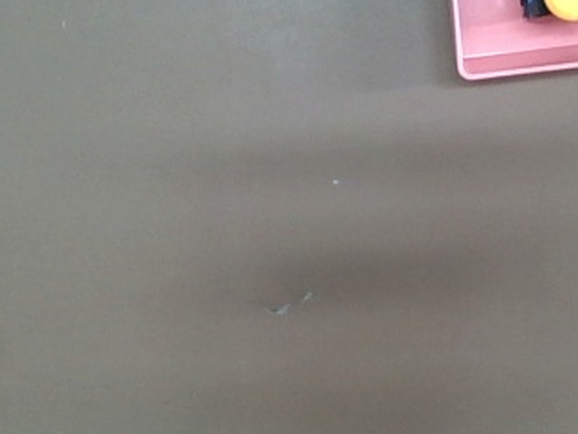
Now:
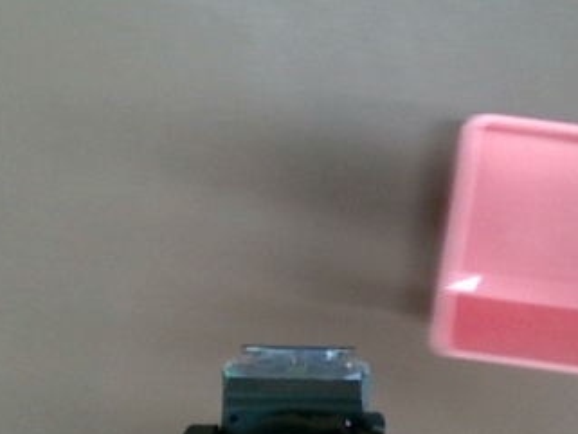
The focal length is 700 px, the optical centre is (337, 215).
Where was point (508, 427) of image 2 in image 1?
[534, 149]
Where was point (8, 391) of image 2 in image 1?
[162, 218]
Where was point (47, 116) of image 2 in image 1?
[142, 1]
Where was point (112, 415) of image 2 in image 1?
[241, 216]
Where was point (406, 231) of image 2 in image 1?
[421, 17]
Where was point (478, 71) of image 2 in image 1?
out of view
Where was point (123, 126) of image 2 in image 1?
out of view
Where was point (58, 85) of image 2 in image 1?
out of view
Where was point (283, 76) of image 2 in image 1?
out of view
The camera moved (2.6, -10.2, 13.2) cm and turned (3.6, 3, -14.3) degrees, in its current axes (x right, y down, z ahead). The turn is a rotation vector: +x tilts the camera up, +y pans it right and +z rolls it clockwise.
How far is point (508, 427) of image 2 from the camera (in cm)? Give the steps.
Same point in image 1: (534, 149)
Lens distortion: small
With the camera's turn undone = (534, 149) rotated by (-3.6, -3, 14.3) degrees = (500, 239)
Disparity in y = 239 - 427 = -188 px
Pixels from centre = 239 - 215 = 24 px
Depth = (focal length * move down - pixels from centre * move ahead) / disparity = (700 * (-10.2) - 24 * 13.2) / (-188) = (-7140 - 316.8) / (-188) = -7456.8 / (-188) = 39.7 cm
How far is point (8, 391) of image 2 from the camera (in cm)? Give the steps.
Same point in image 1: (162, 218)
Lens distortion: small
With the camera's turn undone = (162, 218) rotated by (-3.6, -3, 14.3) degrees = (122, 213)
Disparity in y = 213 - 391 = -178 px
Pixels from centre = 213 - 215 = -2 px
Depth = (focal length * move down - pixels from centre * move ahead) / disparity = (700 * (-10.2) - (-2) * 13.2) / (-178) = (-7140 - (-26.4)) / (-178) = -7113.6 / (-178) = 40.0 cm
